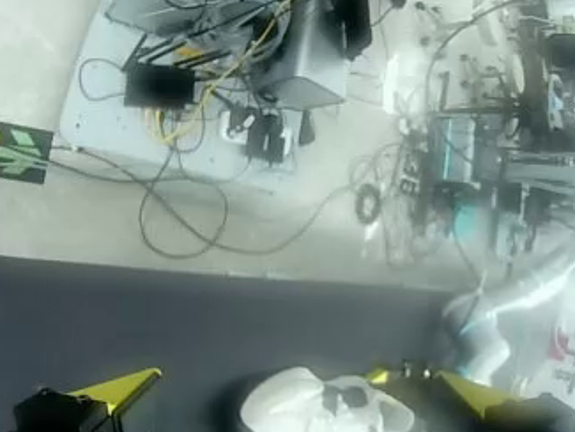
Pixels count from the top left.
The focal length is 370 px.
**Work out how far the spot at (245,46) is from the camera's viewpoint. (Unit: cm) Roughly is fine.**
Around 106cm.

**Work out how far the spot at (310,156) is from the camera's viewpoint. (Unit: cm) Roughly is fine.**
Around 152cm.

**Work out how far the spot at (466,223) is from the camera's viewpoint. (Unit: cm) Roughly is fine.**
Around 218cm.

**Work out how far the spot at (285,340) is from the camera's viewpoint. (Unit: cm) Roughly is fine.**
Around 46cm.

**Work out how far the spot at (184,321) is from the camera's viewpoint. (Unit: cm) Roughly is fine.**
Around 37cm.

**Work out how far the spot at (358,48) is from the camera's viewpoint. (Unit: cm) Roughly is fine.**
Around 104cm.

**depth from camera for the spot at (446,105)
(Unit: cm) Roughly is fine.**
Around 232cm.

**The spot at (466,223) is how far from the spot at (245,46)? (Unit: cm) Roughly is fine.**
Around 178cm.

